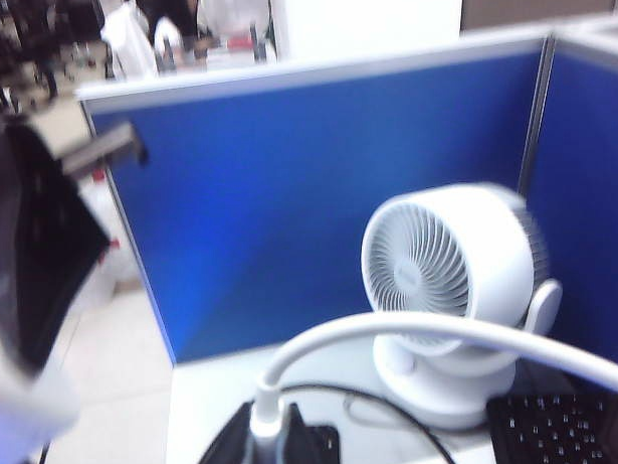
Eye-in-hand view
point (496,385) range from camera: 24.2 in
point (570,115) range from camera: 21.7 in
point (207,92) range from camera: 20.4 in
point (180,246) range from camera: 24.6 in
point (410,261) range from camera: 21.2 in
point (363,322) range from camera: 3.7 in
